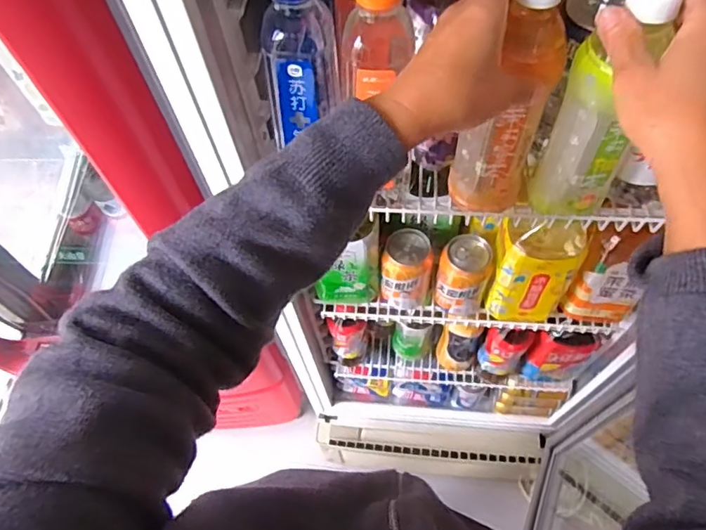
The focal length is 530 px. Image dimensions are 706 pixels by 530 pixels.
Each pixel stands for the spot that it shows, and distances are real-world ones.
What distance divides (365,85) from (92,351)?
0.26 metres

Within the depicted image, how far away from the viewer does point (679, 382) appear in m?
0.29

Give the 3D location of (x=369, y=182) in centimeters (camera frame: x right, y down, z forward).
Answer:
(0.9, -4.8, 31.2)

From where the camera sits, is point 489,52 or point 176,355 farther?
point 489,52

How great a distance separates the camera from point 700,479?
0.915 feet

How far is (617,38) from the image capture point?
0.33 meters

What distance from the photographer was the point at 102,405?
9.20 inches

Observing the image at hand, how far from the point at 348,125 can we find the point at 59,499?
0.741ft

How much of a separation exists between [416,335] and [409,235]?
0.884 ft

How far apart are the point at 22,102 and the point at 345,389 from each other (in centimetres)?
76.3

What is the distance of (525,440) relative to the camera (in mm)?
1147

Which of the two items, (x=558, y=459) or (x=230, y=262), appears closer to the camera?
(x=230, y=262)

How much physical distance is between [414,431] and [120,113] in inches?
35.48

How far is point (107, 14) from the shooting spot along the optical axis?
418 millimetres

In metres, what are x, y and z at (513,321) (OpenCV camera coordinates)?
(0.211, 0.074, 0.706)

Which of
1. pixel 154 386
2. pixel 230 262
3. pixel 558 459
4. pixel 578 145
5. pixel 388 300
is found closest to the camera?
pixel 154 386

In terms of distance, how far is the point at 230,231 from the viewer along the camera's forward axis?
281 millimetres

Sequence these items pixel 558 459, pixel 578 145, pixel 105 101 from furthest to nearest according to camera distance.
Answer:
1. pixel 558 459
2. pixel 105 101
3. pixel 578 145

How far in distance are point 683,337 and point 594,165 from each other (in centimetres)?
17.5

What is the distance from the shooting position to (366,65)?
1.255ft

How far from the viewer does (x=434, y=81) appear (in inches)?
12.14

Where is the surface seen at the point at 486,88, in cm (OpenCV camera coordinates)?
(7.8, -10.3, 31.5)

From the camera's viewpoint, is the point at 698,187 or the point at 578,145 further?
the point at 578,145
